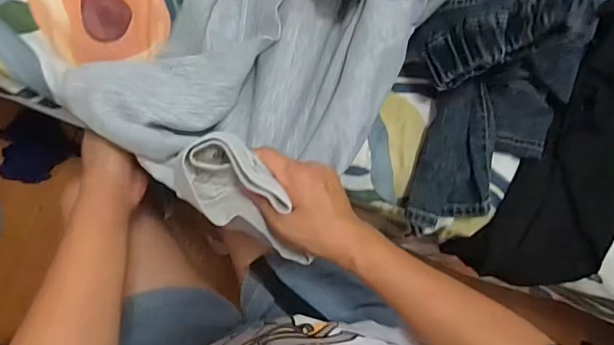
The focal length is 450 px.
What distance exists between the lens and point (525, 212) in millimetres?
593

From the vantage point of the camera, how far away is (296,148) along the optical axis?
0.48 metres

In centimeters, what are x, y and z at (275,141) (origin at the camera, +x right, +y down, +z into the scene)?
(-3.3, -3.2, 45.8)

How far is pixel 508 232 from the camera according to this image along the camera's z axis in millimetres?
602

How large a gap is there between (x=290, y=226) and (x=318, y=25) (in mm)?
230

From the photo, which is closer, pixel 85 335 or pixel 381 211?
pixel 85 335

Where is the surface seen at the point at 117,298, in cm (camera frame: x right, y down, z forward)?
(-17.0, 11.3, 39.8)

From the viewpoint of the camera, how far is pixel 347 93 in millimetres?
455

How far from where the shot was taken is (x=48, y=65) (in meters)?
0.54

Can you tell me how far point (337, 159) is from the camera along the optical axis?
17.79 inches

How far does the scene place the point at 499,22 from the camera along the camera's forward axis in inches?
17.24

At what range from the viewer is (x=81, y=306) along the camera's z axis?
373 mm

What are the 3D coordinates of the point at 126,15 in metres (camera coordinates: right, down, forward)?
(-0.213, -0.185, 0.534)

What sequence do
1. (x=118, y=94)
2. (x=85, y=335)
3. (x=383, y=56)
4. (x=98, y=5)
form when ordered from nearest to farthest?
(x=85, y=335), (x=118, y=94), (x=383, y=56), (x=98, y=5)

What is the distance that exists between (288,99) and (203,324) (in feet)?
0.96

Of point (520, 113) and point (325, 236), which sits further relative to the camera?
point (520, 113)

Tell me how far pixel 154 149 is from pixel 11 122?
0.79 meters

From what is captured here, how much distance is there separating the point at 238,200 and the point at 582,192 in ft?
1.51

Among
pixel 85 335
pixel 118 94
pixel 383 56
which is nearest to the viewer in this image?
pixel 85 335

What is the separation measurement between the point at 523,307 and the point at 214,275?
894 mm

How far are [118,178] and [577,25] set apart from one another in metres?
0.45

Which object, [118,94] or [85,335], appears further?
[118,94]

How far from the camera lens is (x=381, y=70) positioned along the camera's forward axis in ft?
1.53
